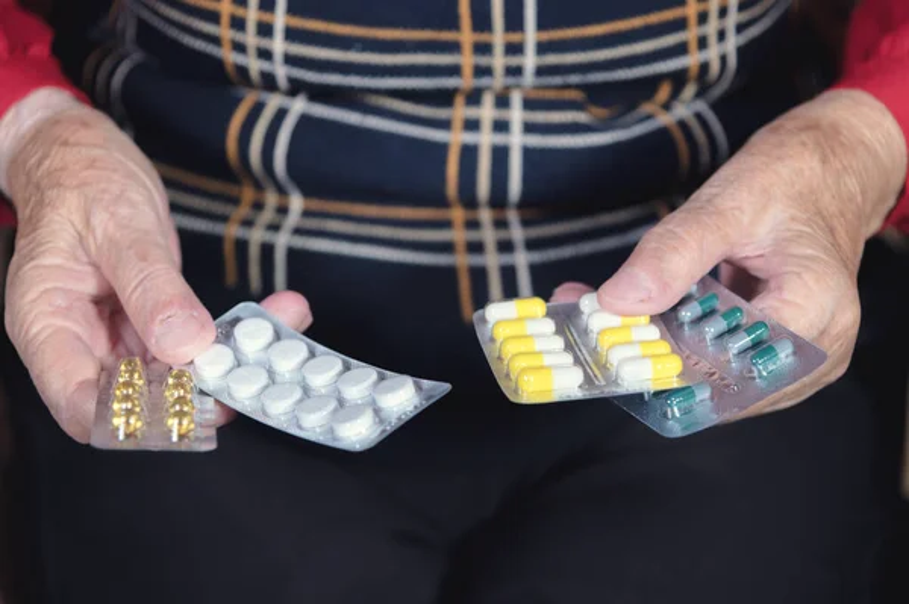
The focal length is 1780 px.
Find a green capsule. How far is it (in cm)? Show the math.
Pixel: (684, 398)
Edge pixels: (661, 409), (711, 388)
Size in the image = sqrt((711 - 661)^2 + (409 - 388)^2) = 54 px
Physical size ≈ 1.7 cm
Depth = focal length * physical size / size in the image = 1780 * 1.7 / 54 = 56.0 cm
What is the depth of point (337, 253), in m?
0.63
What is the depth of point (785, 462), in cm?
58.6
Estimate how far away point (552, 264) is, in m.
0.63
